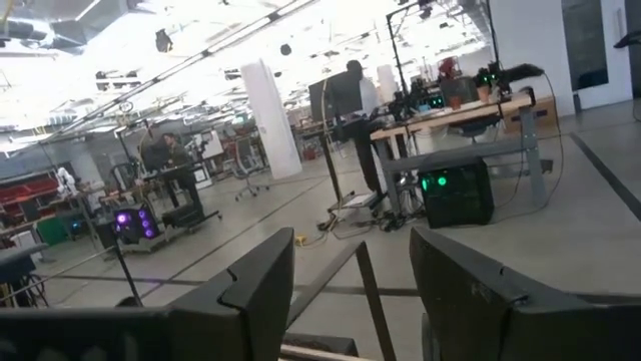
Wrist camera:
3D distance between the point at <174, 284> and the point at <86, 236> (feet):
9
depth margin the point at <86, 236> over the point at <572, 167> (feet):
6
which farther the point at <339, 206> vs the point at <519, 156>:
point at <339, 206>
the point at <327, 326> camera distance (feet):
6
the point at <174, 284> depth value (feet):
10
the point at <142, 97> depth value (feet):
16
